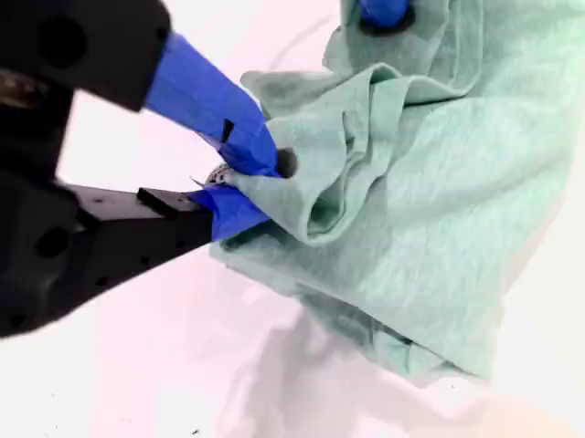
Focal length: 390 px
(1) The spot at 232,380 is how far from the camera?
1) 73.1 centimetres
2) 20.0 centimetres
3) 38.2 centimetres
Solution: 2
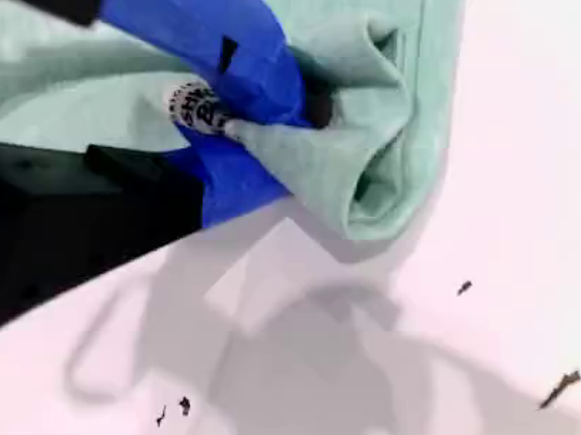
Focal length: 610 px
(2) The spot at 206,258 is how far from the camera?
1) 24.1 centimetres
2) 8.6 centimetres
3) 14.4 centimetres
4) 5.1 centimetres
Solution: 3
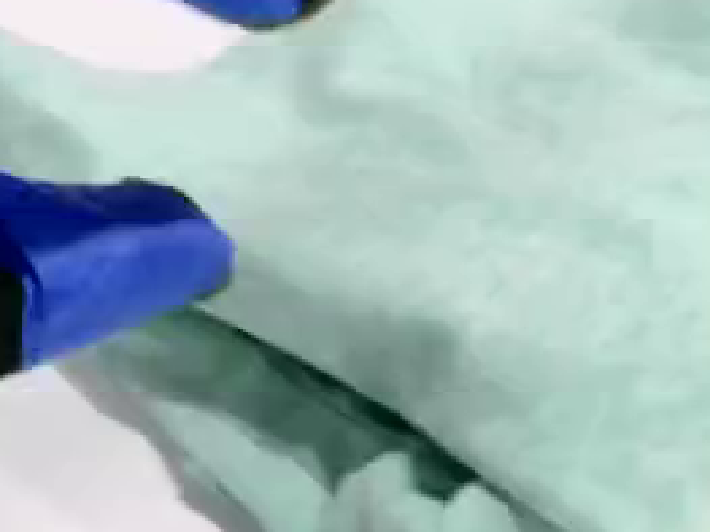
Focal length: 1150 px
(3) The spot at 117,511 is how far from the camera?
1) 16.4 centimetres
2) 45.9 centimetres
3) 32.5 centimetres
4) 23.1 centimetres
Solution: 1
